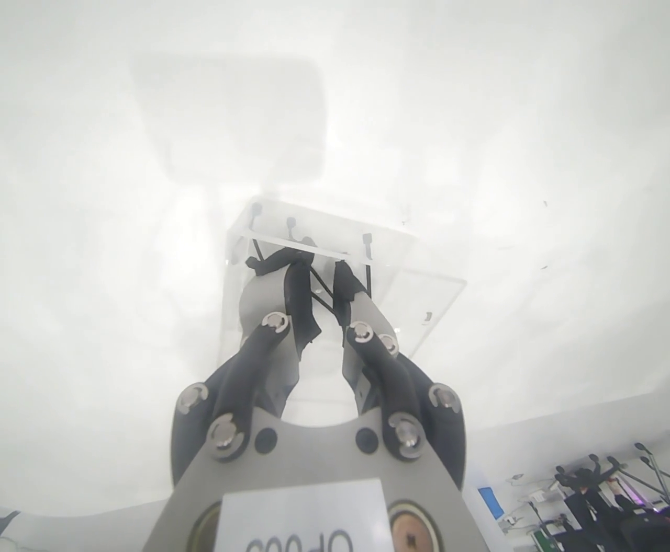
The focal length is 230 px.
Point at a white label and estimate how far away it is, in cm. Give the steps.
Position in the image: (331, 516)
Edges: (220, 515), (387, 515)
Span in the image = 387 - 220 = 167 px
Physical span ≈ 3.5 cm
Distance = focal length * physical span / span in the image = 230 * 3.5 / 167 = 4.8 cm
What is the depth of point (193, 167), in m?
0.10
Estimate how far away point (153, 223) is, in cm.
11.2
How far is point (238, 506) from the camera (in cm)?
5.0
